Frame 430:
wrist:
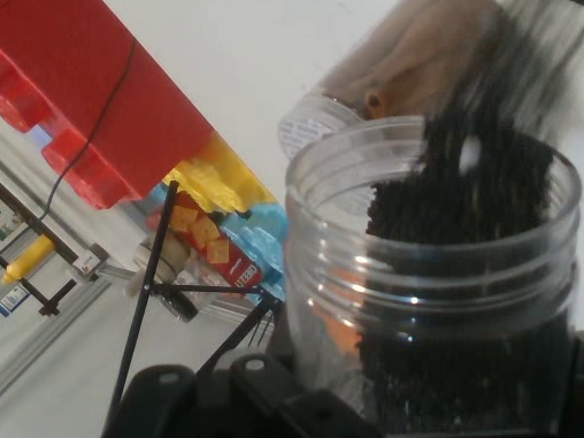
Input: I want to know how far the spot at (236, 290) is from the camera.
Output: Roughly 1.14 metres.
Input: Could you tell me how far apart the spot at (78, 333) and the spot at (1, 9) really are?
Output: Roughly 1.75 metres in a straight line.
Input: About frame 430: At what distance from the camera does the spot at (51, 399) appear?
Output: Close to 2.17 metres.
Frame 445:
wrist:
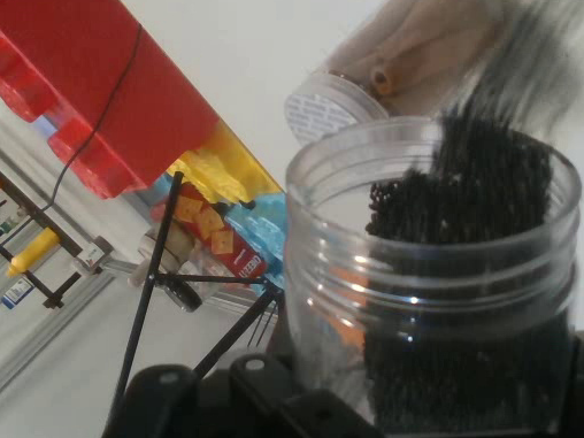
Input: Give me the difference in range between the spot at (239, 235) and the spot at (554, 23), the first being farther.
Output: by 0.82 metres
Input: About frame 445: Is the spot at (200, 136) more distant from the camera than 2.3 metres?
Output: No
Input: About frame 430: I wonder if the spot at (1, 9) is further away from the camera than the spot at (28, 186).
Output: No
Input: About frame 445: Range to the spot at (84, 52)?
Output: I'd estimate 0.89 metres.
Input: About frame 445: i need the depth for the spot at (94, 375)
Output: The depth is 2.08 metres.
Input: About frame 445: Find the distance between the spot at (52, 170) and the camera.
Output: Roughly 1.67 metres.
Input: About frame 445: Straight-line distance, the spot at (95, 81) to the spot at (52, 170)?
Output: Around 0.84 metres.
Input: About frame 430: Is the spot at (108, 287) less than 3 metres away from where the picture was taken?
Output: Yes
